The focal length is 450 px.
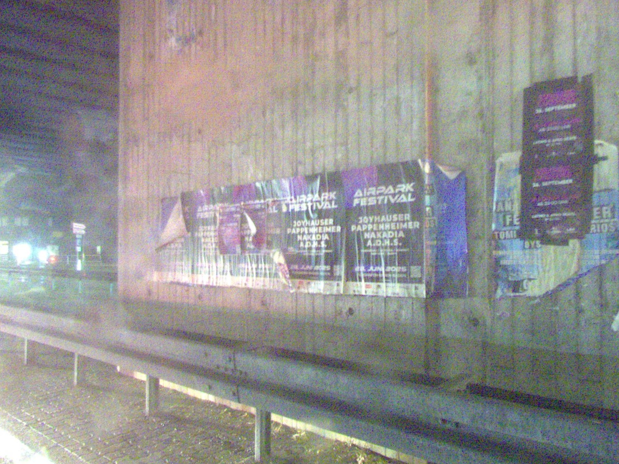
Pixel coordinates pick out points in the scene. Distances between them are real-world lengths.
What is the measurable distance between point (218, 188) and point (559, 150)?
8.74 ft

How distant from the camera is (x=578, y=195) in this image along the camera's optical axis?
228 centimetres

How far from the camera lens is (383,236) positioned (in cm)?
295

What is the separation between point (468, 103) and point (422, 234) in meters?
0.78

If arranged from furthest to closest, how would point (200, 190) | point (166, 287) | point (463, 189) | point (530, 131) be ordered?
point (166, 287) > point (200, 190) > point (463, 189) > point (530, 131)

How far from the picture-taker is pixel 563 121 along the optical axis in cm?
234

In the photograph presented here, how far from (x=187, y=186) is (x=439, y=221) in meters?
2.49

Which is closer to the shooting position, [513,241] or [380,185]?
[513,241]

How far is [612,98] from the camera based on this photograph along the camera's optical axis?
2213 millimetres

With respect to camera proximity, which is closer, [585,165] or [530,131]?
[585,165]

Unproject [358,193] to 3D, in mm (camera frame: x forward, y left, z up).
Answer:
(3066, -333, 253)

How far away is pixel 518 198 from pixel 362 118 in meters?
1.15

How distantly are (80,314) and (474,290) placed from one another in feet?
31.5

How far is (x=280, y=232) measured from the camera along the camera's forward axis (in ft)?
11.6

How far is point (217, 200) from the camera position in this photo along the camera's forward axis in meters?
4.06

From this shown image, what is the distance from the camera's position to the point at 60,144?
1500 cm

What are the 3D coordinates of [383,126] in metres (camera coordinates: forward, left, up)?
(2.98, -0.48, 0.66)

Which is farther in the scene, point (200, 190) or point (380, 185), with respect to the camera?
point (200, 190)

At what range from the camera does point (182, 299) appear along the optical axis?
13.8 ft

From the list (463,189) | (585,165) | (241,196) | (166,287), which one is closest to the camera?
(585,165)

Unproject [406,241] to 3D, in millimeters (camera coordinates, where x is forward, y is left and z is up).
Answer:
(2839, -606, -59)

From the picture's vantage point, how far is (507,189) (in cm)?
251

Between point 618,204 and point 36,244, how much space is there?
210ft
